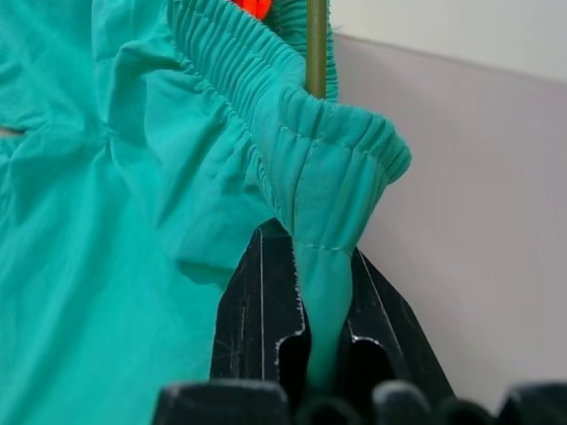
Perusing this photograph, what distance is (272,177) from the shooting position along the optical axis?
6.7cm

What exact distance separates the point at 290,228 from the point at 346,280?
1.2 centimetres

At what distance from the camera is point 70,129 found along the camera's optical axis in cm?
22.6

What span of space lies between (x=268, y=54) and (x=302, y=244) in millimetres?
57

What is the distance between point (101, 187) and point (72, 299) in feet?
0.206

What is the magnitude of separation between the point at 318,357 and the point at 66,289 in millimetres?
181

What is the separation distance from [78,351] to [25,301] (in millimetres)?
41

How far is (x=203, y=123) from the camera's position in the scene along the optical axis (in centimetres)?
11.4

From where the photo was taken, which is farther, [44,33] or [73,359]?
[44,33]

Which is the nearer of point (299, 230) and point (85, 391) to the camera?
point (299, 230)

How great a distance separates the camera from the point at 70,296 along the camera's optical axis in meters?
0.195

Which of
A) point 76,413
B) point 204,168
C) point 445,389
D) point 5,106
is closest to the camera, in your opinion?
point 445,389

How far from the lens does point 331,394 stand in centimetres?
6.2

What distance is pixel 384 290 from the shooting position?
64 mm

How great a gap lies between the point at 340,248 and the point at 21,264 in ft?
0.675

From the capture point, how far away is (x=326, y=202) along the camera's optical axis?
0.061 meters

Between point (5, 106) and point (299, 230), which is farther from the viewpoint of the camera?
point (5, 106)

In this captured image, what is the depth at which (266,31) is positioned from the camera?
98mm

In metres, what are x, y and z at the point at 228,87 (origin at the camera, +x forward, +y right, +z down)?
(0.110, -0.015, -0.036)

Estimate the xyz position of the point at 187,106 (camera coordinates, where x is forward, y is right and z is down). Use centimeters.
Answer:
(12.0, -3.0, -3.3)

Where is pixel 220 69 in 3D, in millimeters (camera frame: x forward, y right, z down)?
(111, -18, -41)

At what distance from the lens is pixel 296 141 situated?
0.061m

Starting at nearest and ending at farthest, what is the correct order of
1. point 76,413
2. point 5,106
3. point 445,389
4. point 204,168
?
point 445,389 < point 204,168 < point 76,413 < point 5,106
